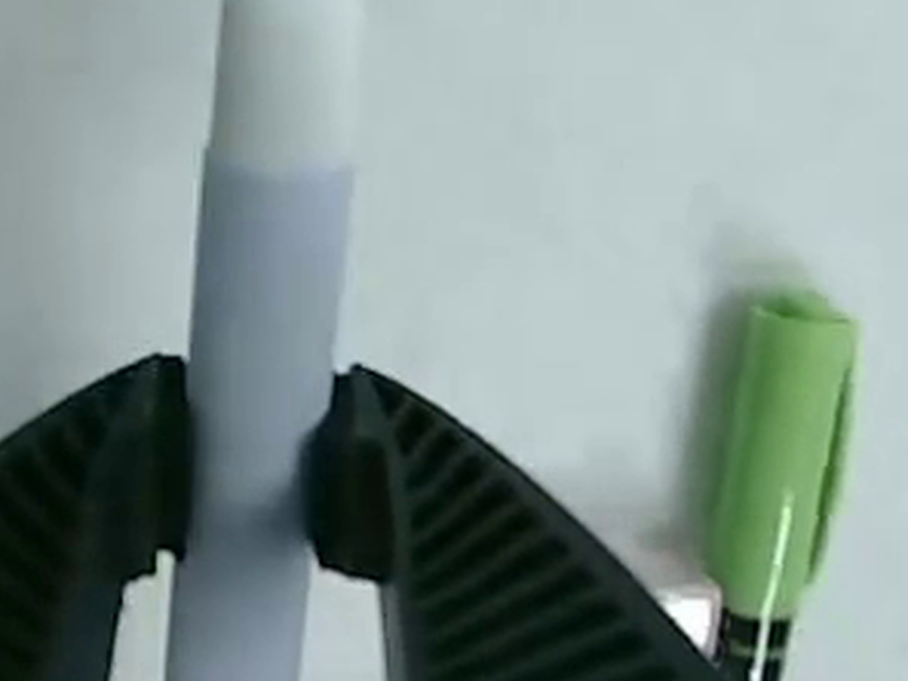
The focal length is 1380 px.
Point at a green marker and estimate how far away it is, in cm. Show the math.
Position in the image: (786, 440)
Edges: (717, 494), (829, 515)
Span in the image = √((829 − 717)² + (515 − 494)²) = 114 px
True span ≈ 1.5 cm
Depth = focal length × true span / span in the image = 1380 × 1.5 / 114 = 18.2 cm
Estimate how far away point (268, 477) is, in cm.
13.4
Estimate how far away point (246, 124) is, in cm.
12.8
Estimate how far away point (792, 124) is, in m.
0.18
